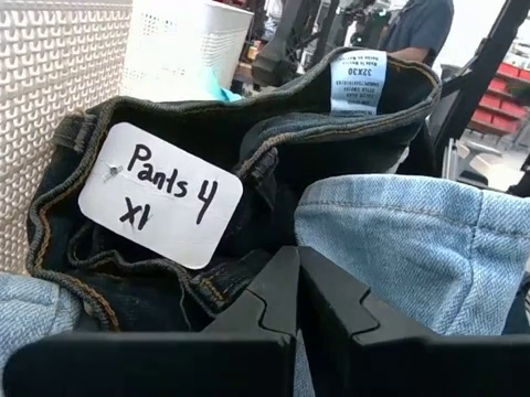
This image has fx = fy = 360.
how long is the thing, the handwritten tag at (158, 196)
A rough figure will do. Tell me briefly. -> close to 0.05 m
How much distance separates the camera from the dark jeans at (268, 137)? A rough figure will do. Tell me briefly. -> It's 0.13 m away.
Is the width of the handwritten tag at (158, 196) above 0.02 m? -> yes
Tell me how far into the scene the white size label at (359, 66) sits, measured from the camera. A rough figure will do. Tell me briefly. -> I'd say 0.19 m.
